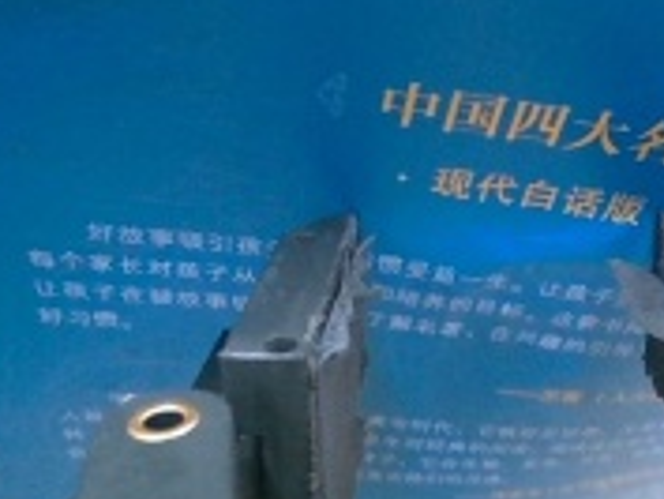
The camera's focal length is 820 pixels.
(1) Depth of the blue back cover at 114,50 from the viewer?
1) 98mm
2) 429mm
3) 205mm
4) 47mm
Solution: 1
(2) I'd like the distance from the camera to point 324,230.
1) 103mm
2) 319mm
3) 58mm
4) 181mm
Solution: 1
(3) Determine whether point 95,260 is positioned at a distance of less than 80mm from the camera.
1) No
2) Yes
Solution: 1
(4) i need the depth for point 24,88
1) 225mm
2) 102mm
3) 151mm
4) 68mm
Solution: 2
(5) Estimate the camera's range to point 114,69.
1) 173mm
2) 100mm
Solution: 2
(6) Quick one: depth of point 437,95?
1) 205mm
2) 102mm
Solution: 2
